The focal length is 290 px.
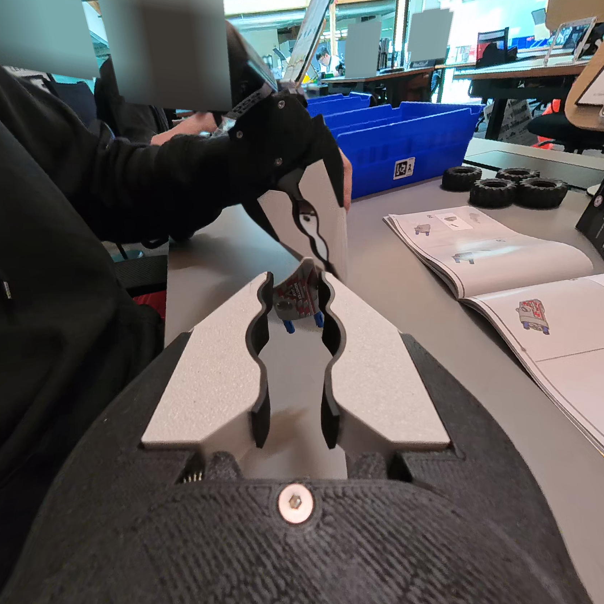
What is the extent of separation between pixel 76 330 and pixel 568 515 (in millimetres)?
329

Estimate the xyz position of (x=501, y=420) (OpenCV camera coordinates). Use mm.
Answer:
(122, 72, 181)

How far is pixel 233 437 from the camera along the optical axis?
0.068 metres

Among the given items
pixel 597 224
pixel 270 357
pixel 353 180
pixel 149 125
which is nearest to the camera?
pixel 270 357

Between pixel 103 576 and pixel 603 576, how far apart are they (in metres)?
0.192

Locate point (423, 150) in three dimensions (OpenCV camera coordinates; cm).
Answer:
(20.4, -25.5, 49.3)

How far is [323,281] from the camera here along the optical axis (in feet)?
0.403

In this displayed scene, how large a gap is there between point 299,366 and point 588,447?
175mm

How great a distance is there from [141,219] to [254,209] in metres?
0.207

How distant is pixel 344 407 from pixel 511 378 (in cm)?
18.9

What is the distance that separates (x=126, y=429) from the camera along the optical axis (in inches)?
2.53

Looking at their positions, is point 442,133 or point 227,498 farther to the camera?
point 442,133

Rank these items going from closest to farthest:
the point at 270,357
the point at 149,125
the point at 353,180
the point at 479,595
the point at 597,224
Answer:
the point at 479,595, the point at 270,357, the point at 597,224, the point at 353,180, the point at 149,125

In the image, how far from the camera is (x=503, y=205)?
0.411m

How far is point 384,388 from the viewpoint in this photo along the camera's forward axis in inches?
2.98

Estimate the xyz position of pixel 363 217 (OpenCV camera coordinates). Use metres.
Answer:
(0.091, -0.127, 0.434)

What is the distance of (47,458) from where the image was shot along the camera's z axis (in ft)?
0.587

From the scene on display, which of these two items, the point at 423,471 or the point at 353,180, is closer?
the point at 423,471

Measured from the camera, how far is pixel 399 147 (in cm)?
46.8

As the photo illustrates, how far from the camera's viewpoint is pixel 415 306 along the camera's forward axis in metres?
0.269

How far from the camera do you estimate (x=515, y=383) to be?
7.86 inches

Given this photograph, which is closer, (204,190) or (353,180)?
(204,190)

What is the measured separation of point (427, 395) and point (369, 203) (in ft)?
1.477
